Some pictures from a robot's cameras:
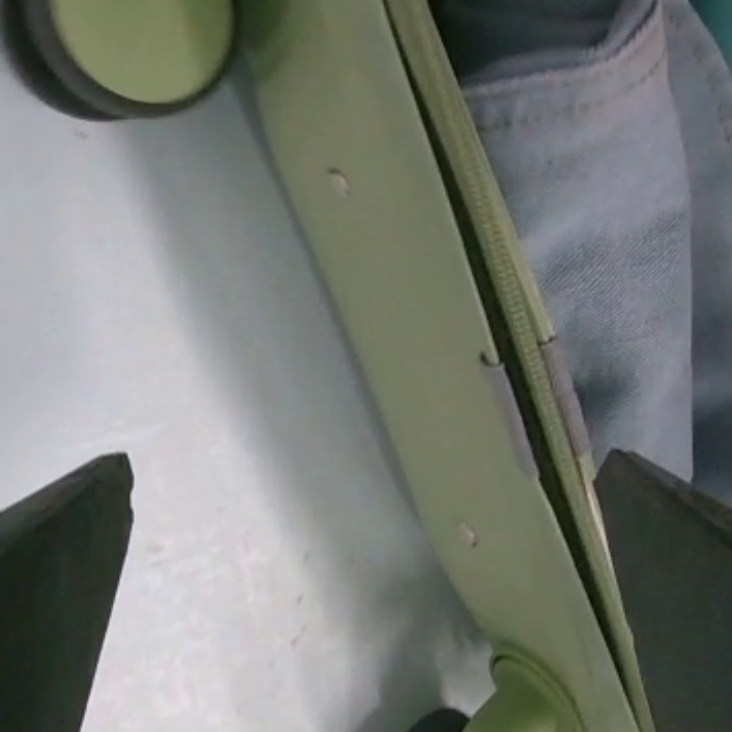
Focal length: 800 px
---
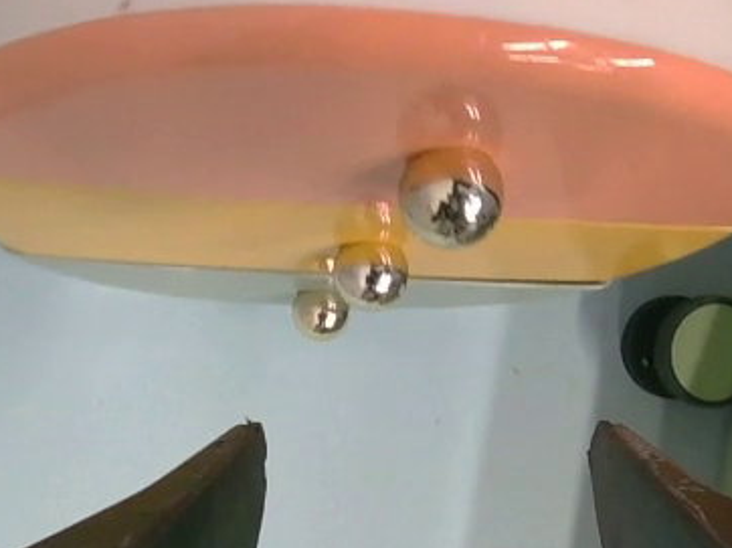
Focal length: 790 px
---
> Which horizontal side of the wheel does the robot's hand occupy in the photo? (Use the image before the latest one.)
Right.
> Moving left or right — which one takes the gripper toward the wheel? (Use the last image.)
Right.
